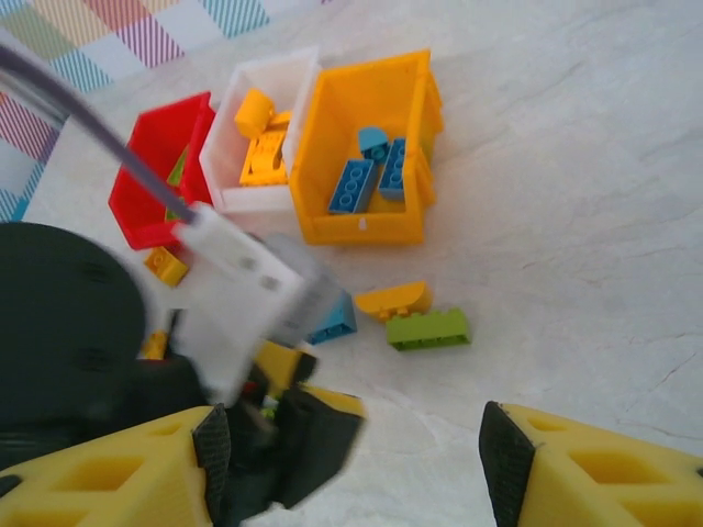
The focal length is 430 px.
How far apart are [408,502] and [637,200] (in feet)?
0.989

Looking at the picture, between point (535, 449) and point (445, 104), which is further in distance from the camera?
point (445, 104)

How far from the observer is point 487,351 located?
1.139 ft

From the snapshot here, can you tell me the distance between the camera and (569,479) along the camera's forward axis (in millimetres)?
60

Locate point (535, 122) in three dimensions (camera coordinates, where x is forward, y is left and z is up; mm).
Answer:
(415, -183, 138)

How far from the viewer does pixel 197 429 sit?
7.7cm

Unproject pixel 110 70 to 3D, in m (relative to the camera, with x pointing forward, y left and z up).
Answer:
(0.792, 0.437, 0.360)

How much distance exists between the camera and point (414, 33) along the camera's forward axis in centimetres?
53.5

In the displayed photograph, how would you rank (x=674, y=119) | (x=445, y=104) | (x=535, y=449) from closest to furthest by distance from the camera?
1. (x=535, y=449)
2. (x=674, y=119)
3. (x=445, y=104)

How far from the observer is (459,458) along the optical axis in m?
0.323

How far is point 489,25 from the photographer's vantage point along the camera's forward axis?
49.1 cm

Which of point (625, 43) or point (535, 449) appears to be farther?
point (625, 43)

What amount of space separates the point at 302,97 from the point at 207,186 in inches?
5.84

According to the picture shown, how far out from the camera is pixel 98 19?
699 mm

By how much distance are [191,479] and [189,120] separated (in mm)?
564

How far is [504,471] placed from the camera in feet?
0.264

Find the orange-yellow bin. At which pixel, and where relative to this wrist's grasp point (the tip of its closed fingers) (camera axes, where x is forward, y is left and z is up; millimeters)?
[330,132], offset (359, 19, 174)
